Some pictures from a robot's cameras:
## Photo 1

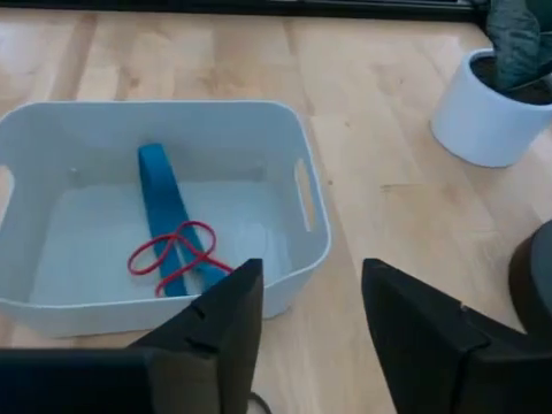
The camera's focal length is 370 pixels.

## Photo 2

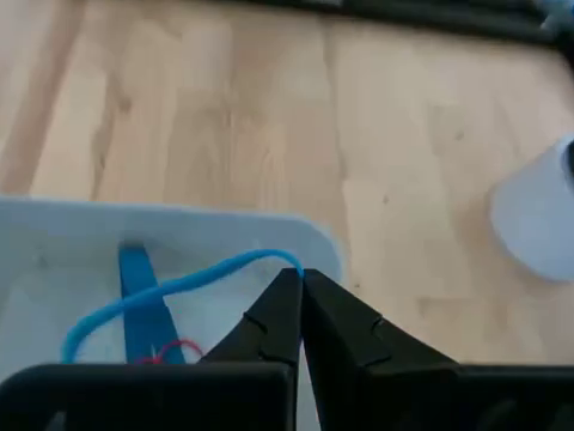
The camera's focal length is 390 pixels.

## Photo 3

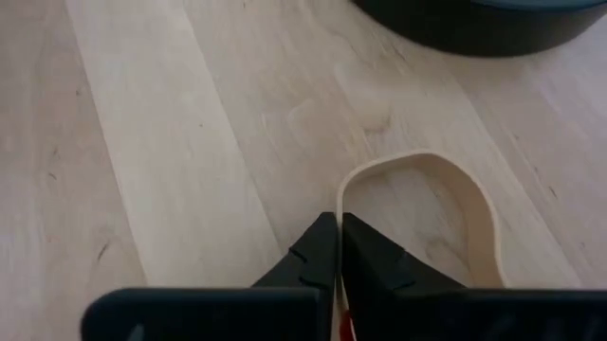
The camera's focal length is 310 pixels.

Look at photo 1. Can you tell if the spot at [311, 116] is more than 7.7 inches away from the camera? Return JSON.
{"answer": true}
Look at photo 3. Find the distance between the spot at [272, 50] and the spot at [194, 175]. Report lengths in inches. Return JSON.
{"answer_in": 2.2}
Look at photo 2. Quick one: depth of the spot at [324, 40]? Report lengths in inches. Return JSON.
{"answer_in": 15.7}
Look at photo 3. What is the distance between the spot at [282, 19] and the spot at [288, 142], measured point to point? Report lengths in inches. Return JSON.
{"answer_in": 2.1}
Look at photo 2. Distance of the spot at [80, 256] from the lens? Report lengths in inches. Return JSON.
{"answer_in": 8.7}
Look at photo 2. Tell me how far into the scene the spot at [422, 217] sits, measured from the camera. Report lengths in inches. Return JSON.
{"answer_in": 12.7}
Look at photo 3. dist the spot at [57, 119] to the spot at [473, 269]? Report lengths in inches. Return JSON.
{"answer_in": 6.2}
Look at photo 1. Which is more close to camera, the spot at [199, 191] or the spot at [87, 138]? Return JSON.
{"answer": "spot at [87, 138]"}
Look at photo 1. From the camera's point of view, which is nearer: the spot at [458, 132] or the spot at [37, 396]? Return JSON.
{"answer": "spot at [37, 396]"}
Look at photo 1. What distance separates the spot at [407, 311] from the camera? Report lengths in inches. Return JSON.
{"answer_in": 3.0}
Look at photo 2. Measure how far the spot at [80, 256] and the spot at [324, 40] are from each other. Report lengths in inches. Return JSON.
{"answer_in": 12.4}
